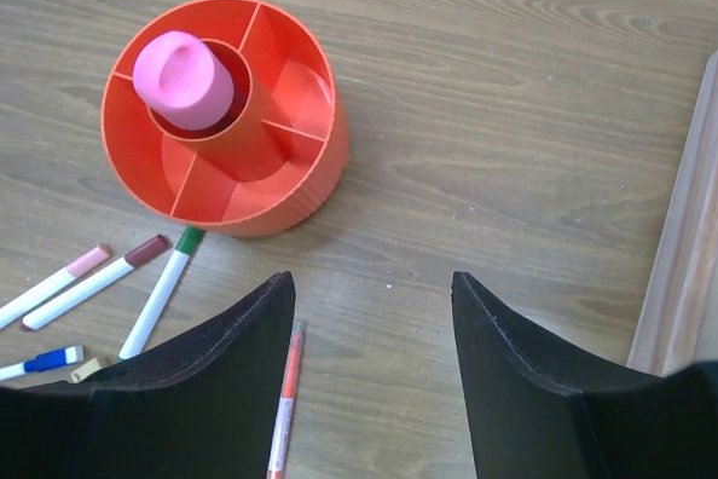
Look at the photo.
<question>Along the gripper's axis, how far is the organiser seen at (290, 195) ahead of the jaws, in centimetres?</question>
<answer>That'd be 11.2 cm.</answer>
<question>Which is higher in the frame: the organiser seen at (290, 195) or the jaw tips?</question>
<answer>In the frame, the organiser seen at (290, 195) appears higher than the jaw tips.</answer>
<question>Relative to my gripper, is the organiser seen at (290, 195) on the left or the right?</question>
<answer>Going by the photo, left.</answer>
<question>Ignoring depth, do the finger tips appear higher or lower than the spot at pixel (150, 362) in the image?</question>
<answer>The finger tips are higher in the image.</answer>
